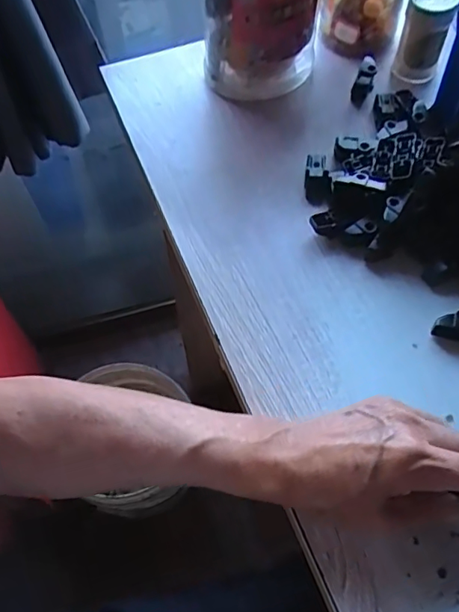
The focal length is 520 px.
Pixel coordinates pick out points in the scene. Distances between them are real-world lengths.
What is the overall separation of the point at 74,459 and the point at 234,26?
434 mm

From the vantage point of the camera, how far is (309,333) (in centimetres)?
43.5

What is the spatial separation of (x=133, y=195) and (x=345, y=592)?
92.2cm

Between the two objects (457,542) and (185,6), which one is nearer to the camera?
(457,542)

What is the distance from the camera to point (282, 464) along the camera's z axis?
0.320 metres

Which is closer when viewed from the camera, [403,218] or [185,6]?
[403,218]

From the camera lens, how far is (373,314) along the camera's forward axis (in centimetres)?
44.4

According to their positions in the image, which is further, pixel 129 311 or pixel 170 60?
pixel 129 311

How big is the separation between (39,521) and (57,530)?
0.038m

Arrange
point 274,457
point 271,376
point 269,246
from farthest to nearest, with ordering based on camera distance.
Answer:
point 269,246, point 271,376, point 274,457

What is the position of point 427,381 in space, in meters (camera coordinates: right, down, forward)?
(0.159, 0.062, 0.413)

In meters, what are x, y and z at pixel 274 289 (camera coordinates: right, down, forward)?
(0.039, -0.011, 0.462)

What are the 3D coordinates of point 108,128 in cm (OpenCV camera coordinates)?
(-20.6, -29.2, 96.0)

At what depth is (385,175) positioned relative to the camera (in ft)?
1.576

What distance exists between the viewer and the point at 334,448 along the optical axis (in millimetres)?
315

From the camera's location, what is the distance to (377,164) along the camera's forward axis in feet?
1.609

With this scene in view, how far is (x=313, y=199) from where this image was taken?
0.507 m

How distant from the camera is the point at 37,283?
4.530 feet

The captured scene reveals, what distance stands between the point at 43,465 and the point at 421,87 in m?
0.543

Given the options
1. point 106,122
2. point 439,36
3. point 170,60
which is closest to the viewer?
point 439,36

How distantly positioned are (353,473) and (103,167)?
2.884 feet

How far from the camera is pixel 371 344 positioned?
0.428m

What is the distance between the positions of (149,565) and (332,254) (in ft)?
2.546
